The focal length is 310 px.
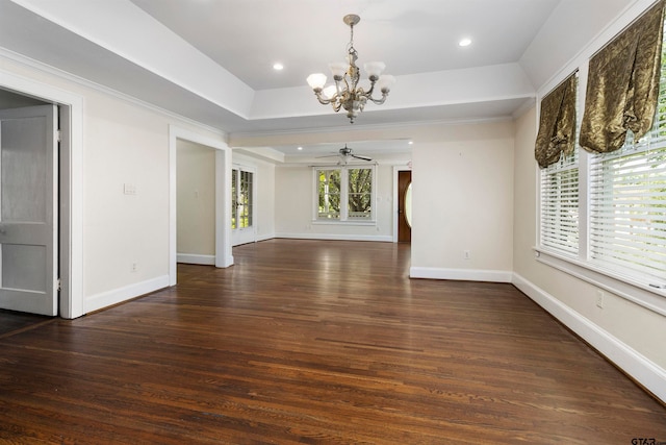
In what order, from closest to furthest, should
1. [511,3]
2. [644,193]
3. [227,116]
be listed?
[644,193]
[511,3]
[227,116]

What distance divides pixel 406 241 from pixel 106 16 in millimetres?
8304

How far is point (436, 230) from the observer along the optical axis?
191 inches

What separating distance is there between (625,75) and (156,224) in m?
4.96

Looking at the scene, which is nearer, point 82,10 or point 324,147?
point 82,10

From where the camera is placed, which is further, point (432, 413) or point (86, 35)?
point (86, 35)

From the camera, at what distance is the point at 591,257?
8.68 ft

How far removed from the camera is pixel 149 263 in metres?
4.14

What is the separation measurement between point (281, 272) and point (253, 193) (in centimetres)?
413

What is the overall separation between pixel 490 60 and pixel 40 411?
4.86 meters

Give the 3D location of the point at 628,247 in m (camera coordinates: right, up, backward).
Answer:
(2.10, -0.18, -2.21)

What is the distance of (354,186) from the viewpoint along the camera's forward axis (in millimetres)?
9633

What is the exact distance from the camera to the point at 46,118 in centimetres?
315

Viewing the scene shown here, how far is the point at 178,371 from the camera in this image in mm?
2145

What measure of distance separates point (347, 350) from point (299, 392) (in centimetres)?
65

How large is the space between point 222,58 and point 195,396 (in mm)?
3381

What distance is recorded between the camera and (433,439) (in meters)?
1.53

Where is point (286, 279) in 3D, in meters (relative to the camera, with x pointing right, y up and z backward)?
(-0.72, -0.89, -4.80)

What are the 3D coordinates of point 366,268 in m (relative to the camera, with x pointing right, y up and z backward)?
(0.62, -0.84, -5.68)

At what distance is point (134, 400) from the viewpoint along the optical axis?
183 cm

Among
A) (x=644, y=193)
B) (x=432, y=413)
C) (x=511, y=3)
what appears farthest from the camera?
(x=511, y=3)

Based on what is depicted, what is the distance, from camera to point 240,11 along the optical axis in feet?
8.73

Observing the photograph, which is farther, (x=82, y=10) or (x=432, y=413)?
(x=82, y=10)
